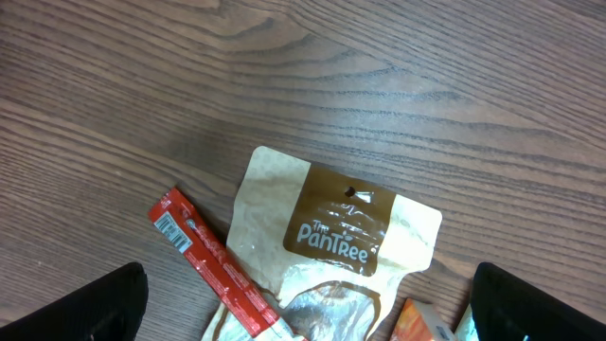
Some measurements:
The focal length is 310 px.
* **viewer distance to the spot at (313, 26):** 21.8 cm
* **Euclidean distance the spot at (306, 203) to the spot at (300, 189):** 1.1 cm
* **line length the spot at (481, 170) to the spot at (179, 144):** 23.2 cm
